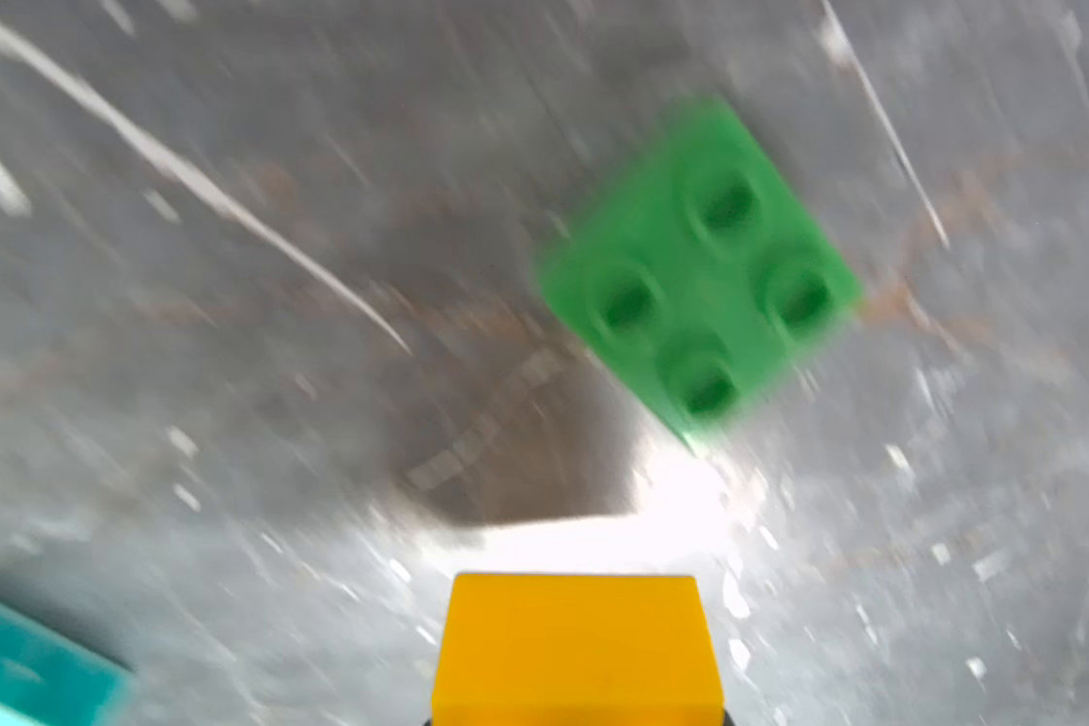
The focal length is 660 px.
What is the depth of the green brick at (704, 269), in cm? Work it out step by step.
Actual size ~ 3.1 cm
Edges: (606, 367), (789, 186)
Size in pixels = sqrt((789 - 606)**2 + (367 - 186)**2) = 257 px
Distance from the camera = focal length * actual size / size in pixels = 660 * 3.1 / 257 = 8.0 cm
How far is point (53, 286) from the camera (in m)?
0.095
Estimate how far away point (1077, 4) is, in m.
0.095
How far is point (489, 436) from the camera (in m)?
0.111
